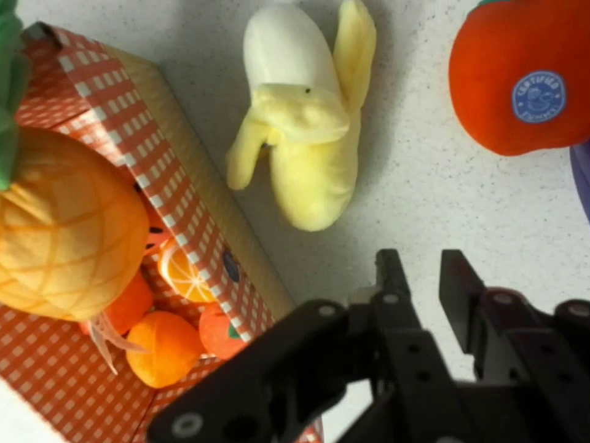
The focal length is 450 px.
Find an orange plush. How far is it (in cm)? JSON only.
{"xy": [165, 349], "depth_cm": 32.9}
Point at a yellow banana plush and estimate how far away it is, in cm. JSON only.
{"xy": [314, 179], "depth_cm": 23.6}
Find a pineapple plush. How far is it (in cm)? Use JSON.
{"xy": [45, 221], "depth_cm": 18.0}
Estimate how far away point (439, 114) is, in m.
0.265
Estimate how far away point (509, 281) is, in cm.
31.4
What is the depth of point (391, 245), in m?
0.313
